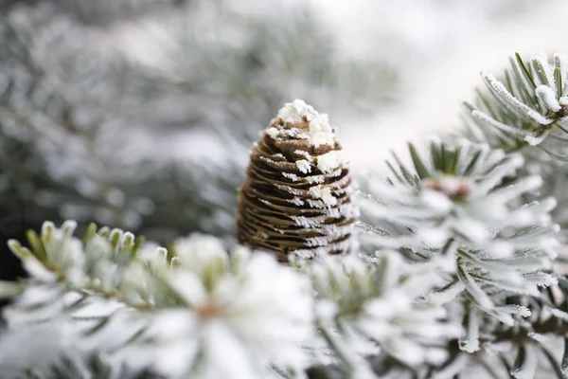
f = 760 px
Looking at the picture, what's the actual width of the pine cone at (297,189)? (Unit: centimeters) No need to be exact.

4 centimetres

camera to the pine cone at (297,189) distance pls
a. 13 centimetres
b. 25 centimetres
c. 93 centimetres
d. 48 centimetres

b

